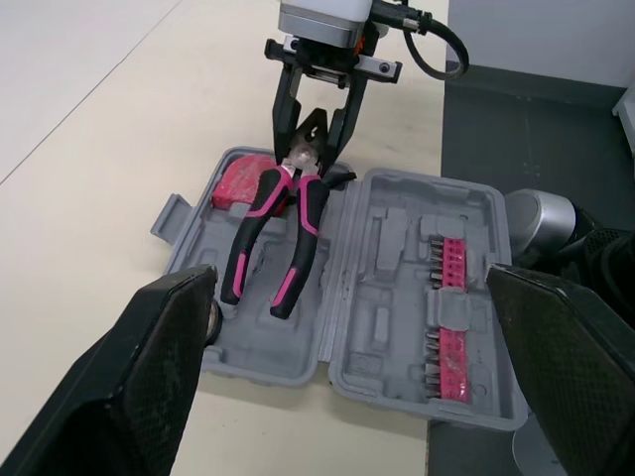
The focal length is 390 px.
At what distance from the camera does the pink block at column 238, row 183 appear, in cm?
32.7 cm
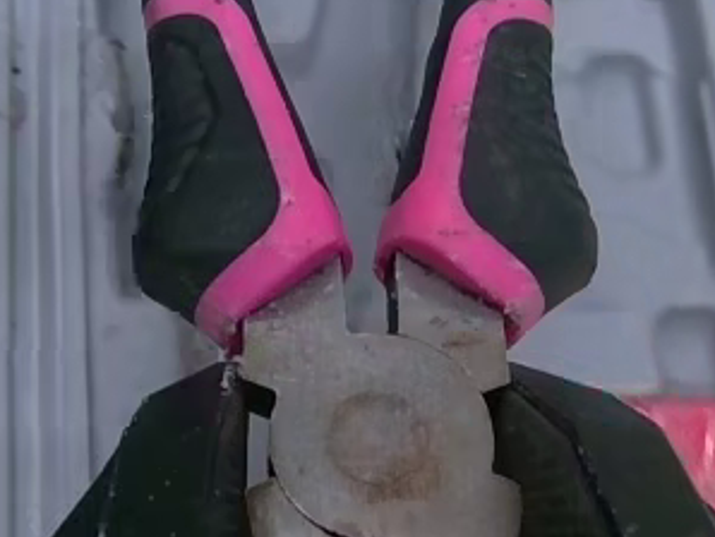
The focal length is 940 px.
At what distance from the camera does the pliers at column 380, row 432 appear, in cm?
8.2 cm
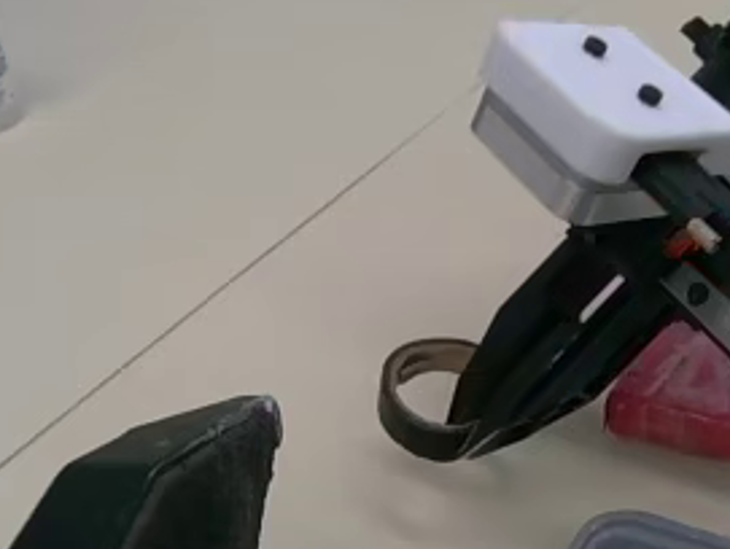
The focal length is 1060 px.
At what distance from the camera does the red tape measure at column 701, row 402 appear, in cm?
32.2 cm
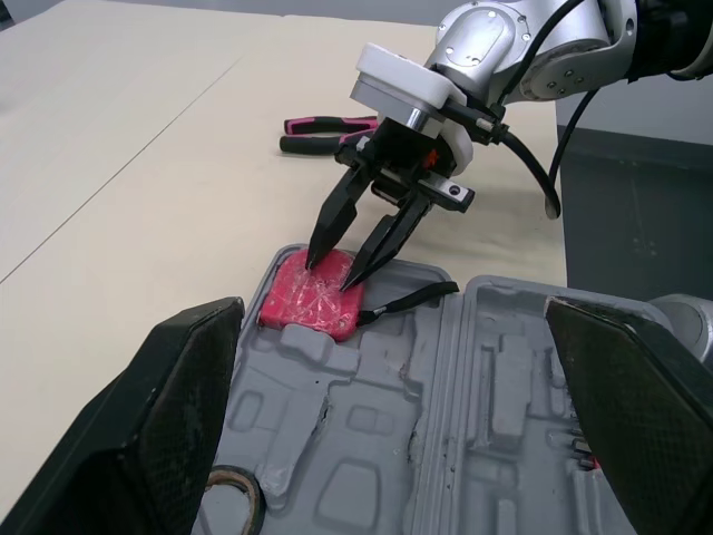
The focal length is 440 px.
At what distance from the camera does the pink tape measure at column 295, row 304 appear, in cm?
26.9 cm
